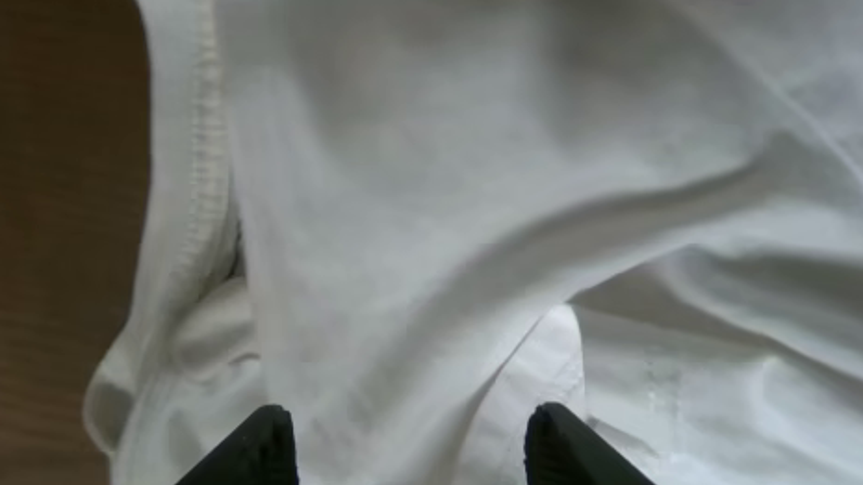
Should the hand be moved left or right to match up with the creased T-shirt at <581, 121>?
That's right.
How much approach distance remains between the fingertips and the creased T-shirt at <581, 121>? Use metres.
0.049 m more.
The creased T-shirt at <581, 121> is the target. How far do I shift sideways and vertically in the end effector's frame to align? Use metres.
Go 0.035 m right and 0.037 m up.
